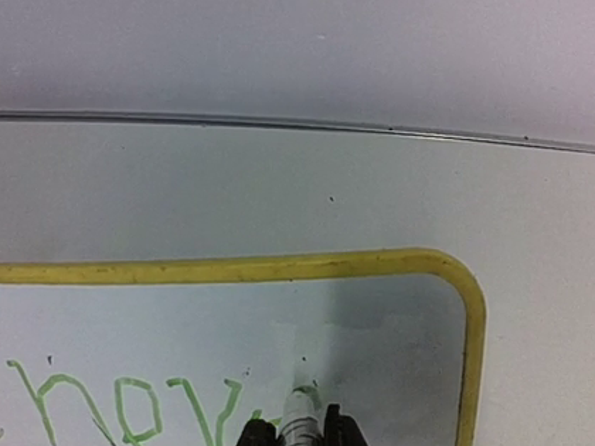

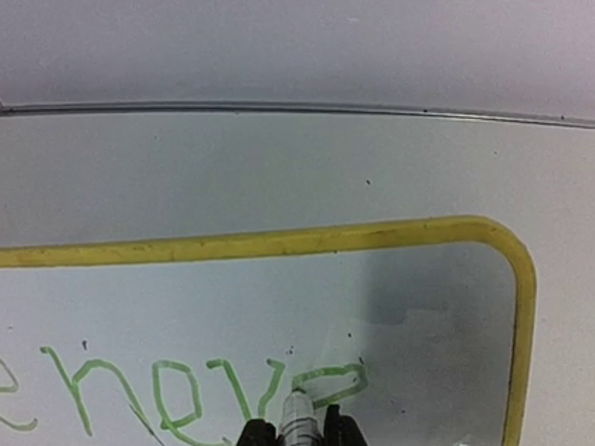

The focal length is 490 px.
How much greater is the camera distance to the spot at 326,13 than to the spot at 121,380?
About 322 mm
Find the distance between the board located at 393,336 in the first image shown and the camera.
About 136 mm
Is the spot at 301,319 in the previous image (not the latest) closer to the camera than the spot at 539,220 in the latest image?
Yep
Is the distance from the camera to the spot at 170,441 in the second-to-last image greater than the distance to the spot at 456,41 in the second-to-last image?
Nope
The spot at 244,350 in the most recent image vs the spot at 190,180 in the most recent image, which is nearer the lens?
The spot at 244,350 in the most recent image
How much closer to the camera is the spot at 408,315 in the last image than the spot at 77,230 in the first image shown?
318 mm
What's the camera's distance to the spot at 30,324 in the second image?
About 149 mm
